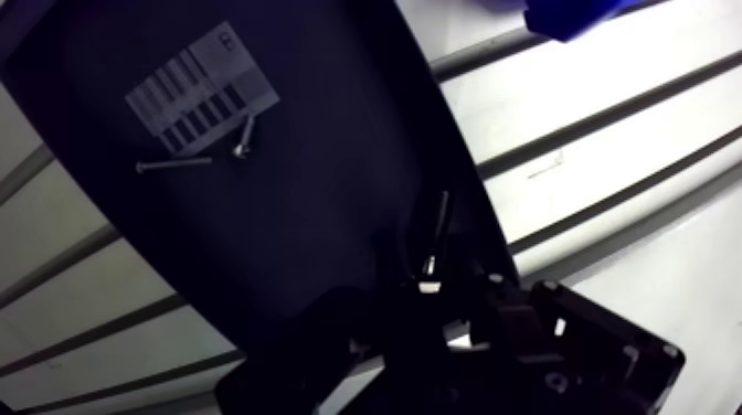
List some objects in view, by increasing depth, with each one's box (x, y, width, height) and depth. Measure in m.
- metal bolt: [233, 115, 22, 44]; 0.151 m
- metal bolt: [136, 157, 76, 17]; 0.151 m

